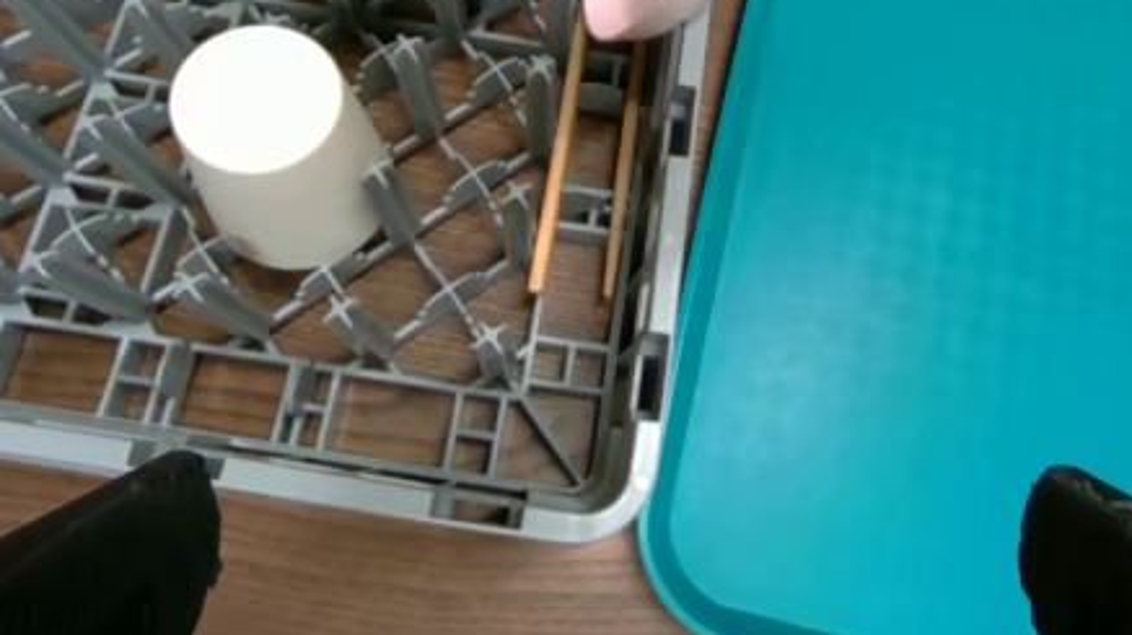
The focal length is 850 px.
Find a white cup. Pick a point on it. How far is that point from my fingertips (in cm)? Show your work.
Where the fingertips would meet: pixel (615, 500), depth ≈ 9.5 cm
White cup: pixel (273, 143), depth ≈ 27.9 cm
Ahead = object depth − fingertip depth = 27.9 − 9.5 = 18.4 cm
Right of the fingertips ≈ -11.5 cm
Down from the fingertips ≈ -5.3 cm
Total distance = √(ahead² + right² + down²) = √(18.4² + (-11.5)² + (-5.3)²) = 22.3 cm
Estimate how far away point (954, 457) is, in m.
0.381
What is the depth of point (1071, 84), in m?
0.453
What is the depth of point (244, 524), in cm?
34.6
